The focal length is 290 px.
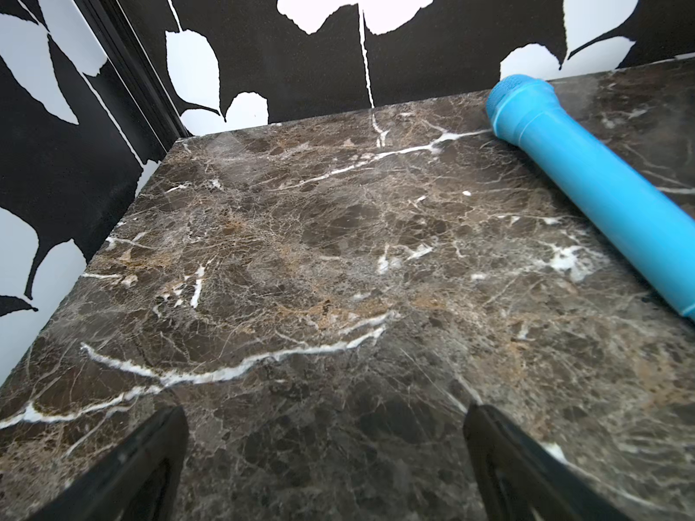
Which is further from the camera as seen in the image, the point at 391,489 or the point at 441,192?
the point at 441,192

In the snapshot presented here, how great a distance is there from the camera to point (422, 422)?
0.506 ft

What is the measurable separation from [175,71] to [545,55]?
463mm

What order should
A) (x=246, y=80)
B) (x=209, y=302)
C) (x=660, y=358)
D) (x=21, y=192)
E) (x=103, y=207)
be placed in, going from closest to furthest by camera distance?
(x=660, y=358) → (x=209, y=302) → (x=21, y=192) → (x=103, y=207) → (x=246, y=80)

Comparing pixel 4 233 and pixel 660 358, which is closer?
pixel 660 358

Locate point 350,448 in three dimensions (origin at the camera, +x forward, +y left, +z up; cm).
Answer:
(15.1, -0.1, -8.9)

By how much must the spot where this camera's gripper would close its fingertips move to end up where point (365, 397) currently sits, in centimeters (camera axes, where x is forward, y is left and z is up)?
(6.8, -1.7, -2.3)

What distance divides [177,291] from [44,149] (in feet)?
0.683

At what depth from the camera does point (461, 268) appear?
207 millimetres

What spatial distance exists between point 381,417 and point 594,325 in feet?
0.420

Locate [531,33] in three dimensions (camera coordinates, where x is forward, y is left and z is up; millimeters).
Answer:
(336, -204, 237)

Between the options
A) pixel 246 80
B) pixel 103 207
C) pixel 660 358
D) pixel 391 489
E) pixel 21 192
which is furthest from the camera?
pixel 246 80

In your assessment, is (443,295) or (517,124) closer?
(443,295)

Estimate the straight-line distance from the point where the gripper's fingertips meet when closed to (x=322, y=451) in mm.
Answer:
70

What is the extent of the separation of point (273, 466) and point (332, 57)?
1.301 feet

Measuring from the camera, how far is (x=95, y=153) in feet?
1.027

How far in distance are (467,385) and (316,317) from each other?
0.315 feet

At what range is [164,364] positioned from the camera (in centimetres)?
19.1

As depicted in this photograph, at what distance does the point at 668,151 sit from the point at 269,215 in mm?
327

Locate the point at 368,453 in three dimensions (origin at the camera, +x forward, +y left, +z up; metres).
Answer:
(0.148, -0.010, -0.090)

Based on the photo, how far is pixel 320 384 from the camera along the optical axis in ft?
0.561

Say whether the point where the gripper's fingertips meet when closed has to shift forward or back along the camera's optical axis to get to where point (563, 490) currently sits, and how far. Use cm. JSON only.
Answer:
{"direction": "back", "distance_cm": 3.2}

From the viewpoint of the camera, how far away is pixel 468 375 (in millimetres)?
165

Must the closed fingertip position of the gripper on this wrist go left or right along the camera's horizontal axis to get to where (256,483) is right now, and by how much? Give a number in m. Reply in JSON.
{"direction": "left", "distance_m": 0.039}

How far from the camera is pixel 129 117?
0.362 m

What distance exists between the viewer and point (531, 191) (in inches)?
9.52

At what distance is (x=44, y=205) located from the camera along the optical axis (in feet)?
0.854
